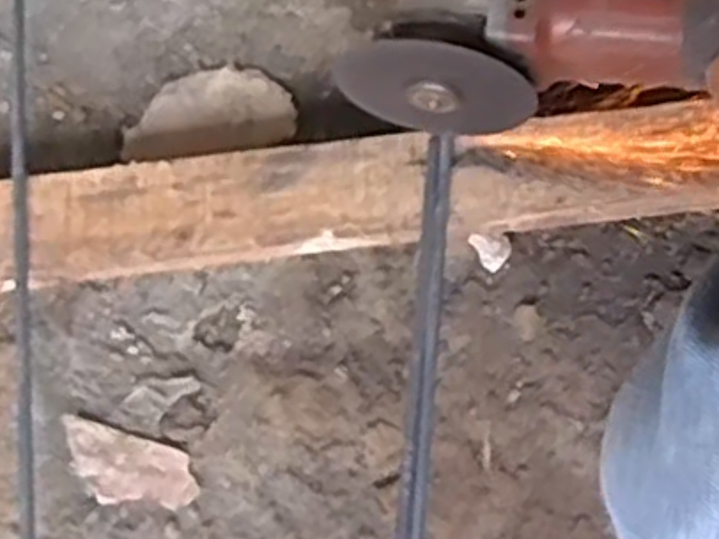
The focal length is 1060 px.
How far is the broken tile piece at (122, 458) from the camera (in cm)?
59.7
